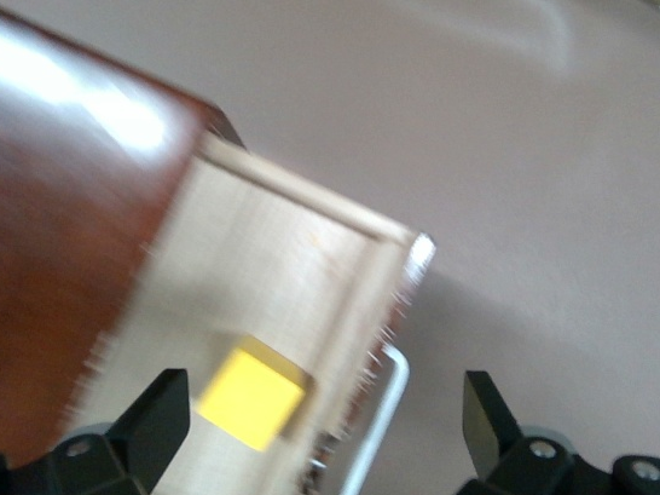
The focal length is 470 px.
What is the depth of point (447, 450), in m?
0.483
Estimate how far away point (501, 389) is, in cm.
49.3
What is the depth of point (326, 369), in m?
0.332
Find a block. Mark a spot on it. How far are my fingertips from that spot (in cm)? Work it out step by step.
Where the fingertips would meet: at (326, 395), depth ≈ 16.4 cm
Block: at (250, 397), depth ≈ 30.4 cm
Forward = object depth - fingertip depth = 30.4 - 16.4 = 14.0 cm
Right of the fingertips ≈ -5.8 cm
Down from the fingertips ≈ 5.4 cm
Straight-line distance = √(forward² + right² + down²) = √(14.0² + (-5.8)² + 5.4²) = 16.1 cm
